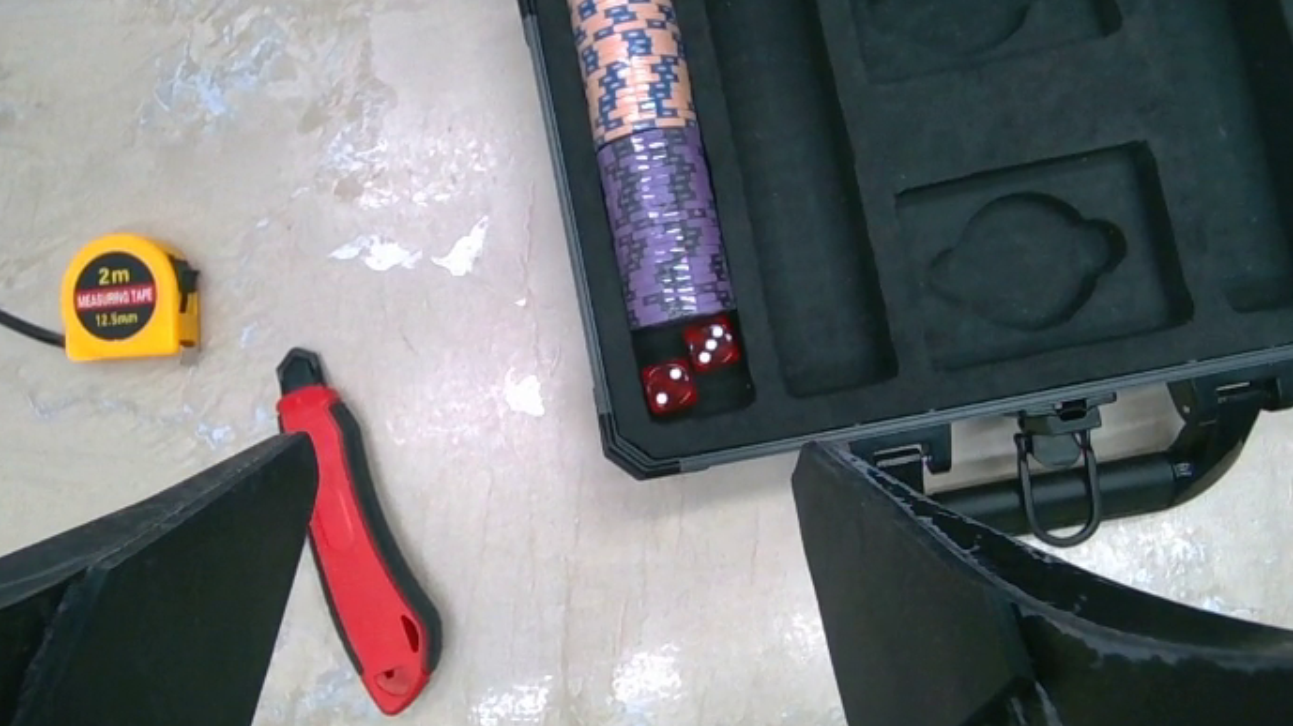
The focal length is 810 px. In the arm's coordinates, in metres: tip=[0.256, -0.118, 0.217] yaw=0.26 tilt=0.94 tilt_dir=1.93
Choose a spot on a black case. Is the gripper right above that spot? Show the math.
Black case: pixel (1033, 62)
Spot straight below the gripper: (622, 424)
Gap right in the image: about 0.149 m
Gap up in the image: about 0.132 m
Image right, in the arm's axes = (cos(yaw), sin(yaw)) = (cos(0.26), sin(0.26)) = (0.966, 0.257)
Image up, in the arm's axes = (-sin(yaw), cos(yaw)) = (-0.257, 0.966)
Move = gap right * image right + gap up * image up = 0.149 * (0.966, 0.257) + 0.132 * (-0.257, 0.966) = (0.110, 0.166) m
Target = tip + move = (0.256, -0.118) + (0.110, 0.166) = (0.366, 0.048) m
Length of the move = sqrt(0.110^2 + 0.166^2) = 0.199 m
Lined up (within 0.02 m)? 0.199 >= 0.02, so no
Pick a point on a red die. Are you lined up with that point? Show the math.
Red die: pixel (669, 379)
Spot straight below the gripper: (622, 424)
Gap right in the image: about 0.017 m
Gap up in the image: about 0.016 m
Image right, in the arm's axes = (cos(yaw), sin(yaw)) = (cos(0.26), sin(0.26)) = (0.966, 0.257)
Image up, in the arm's axes = (-sin(yaw), cos(yaw)) = (-0.257, 0.966)
Move = gap right * image right + gap up * image up = 0.017 * (0.966, 0.257) + 0.016 * (-0.257, 0.966) = (0.012, 0.020) m
Target = tip + move = (0.256, -0.118) + (0.012, 0.020) = (0.268, -0.098) m
Length of the move = sqrt(0.012^2 + 0.020^2) = 0.023 m
Lined up (within 0.02 m)? 0.023 >= 0.02, so no
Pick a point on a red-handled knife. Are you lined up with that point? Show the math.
Red-handled knife: pixel (381, 610)
Spot straight below the gripper: (622, 424)
Gap right in the image: about -0.103 m
Gap up in the image: about -0.081 m
Image right, in the arm's axes = (cos(yaw), sin(yaw)) = (cos(0.26), sin(0.26)) = (0.966, 0.257)
Image up, in the arm's axes = (-sin(yaw), cos(yaw)) = (-0.257, 0.966)
Move = gap right * image right + gap up * image up = -0.103 * (0.966, 0.257) + (-0.081) * (-0.257, 0.966) = (-0.079, -0.105) m
Target = tip + move = (0.256, -0.118) + (-0.079, -0.105) = (0.177, -0.223) m
Length of the move = sqrt((-0.079)^2 + (-0.105)^2) = 0.131 m
Lined up (within 0.02 m)? 0.131 >= 0.02, so no
